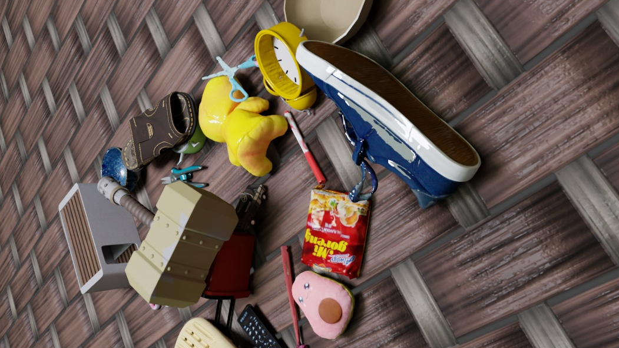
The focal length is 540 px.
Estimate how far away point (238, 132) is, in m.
0.896
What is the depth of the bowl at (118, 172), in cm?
122.6
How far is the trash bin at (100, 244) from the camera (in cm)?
125.2
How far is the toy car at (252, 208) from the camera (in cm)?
93.8
